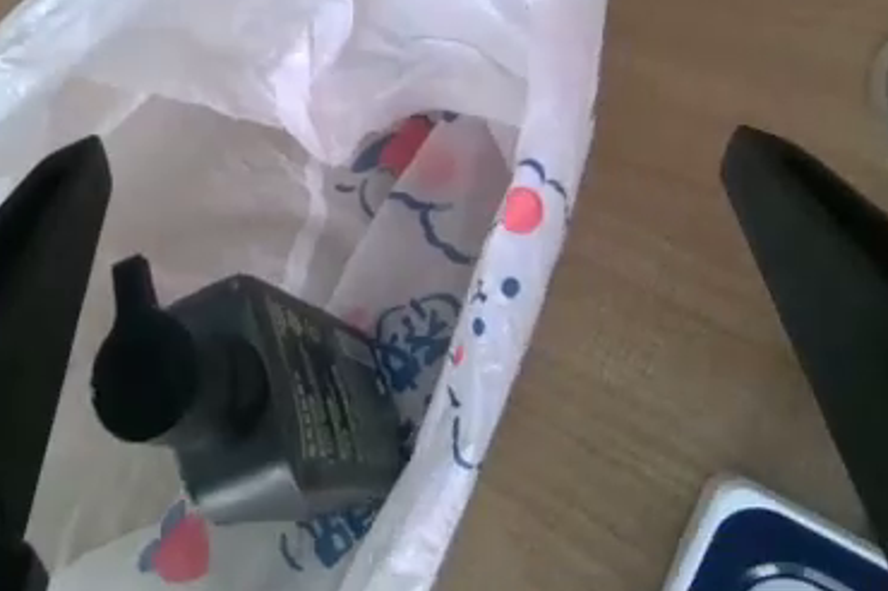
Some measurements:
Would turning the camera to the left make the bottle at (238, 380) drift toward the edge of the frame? No
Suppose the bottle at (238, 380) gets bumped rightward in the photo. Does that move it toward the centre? Yes
